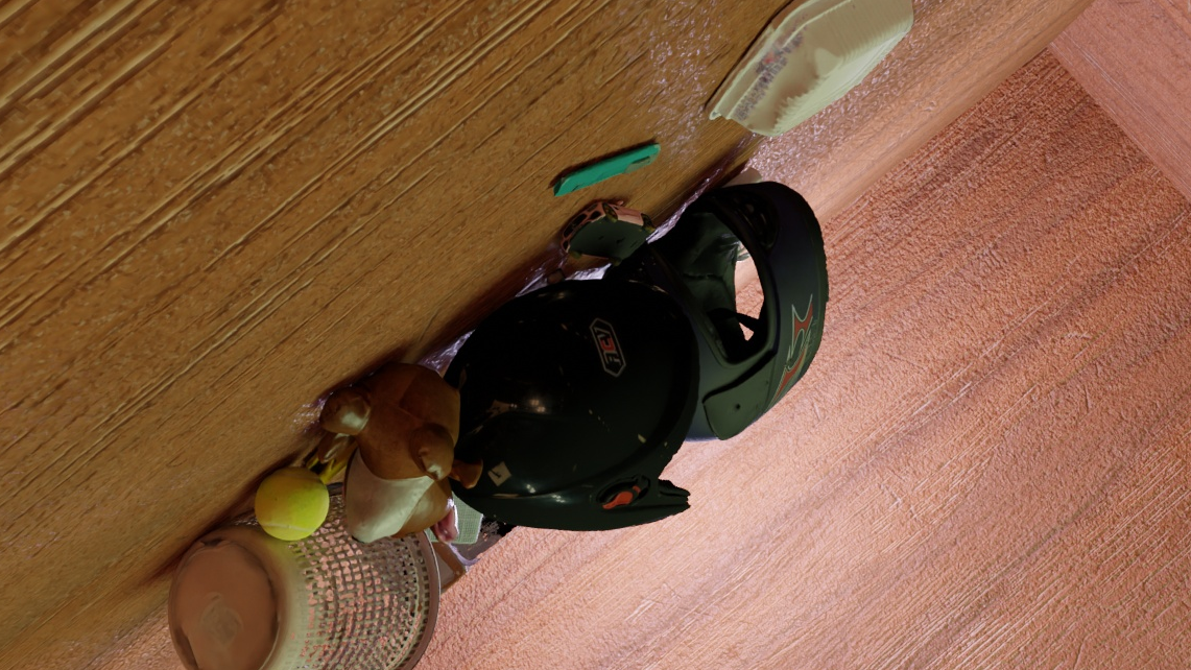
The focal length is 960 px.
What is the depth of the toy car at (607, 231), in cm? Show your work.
Endpoints: (561, 232), (653, 231)
Real span ≈ 8.3 cm
Span in pixels = √((653 - 561)² + (232 - 231)²) = 92 px
Depth = focal length × real span / span in pixels = 960 × 8.3 / 92 = 86.6 cm
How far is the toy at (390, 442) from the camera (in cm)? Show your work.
Endpoints: (399, 363), (399, 535)
Real span ≈ 15.0 cm
Span in pixels = 535 - 363 = 172 px
Depth = focal length × real span / span in pixels = 960 × 15.0 / 172 = 83.7 cm
